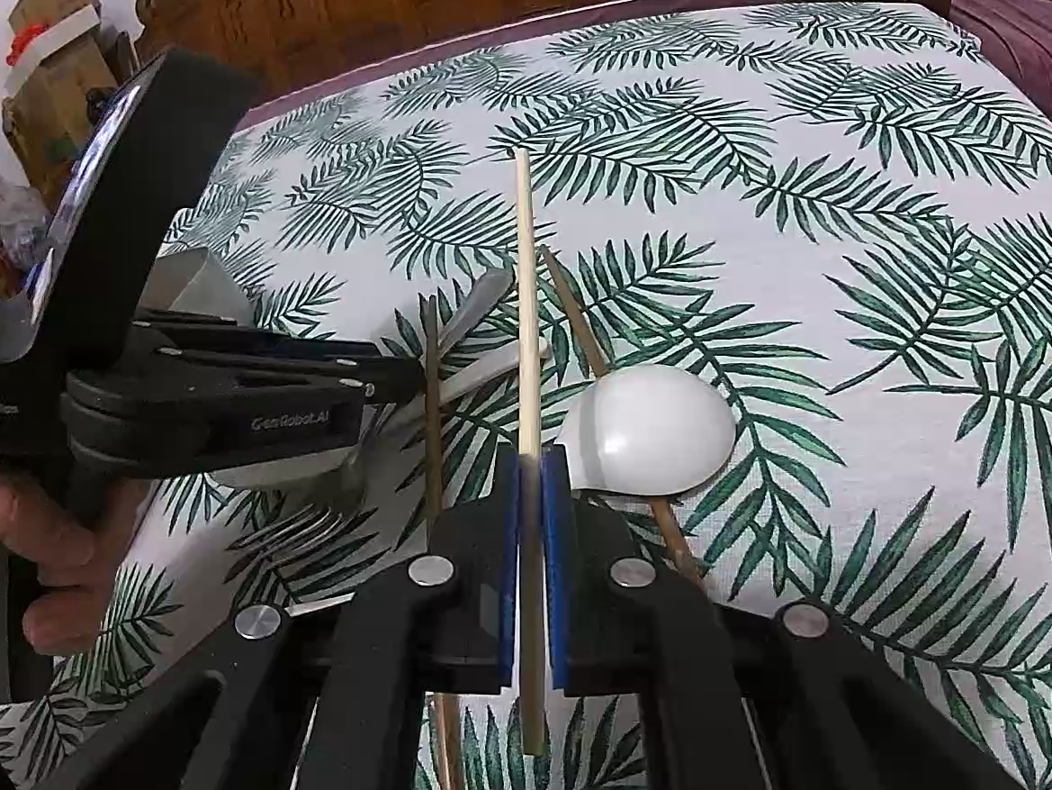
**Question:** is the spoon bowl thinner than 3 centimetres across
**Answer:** no

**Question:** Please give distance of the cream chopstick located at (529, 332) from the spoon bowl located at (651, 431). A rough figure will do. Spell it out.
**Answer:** five centimetres

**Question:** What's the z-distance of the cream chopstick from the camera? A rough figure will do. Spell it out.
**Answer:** fifteen centimetres

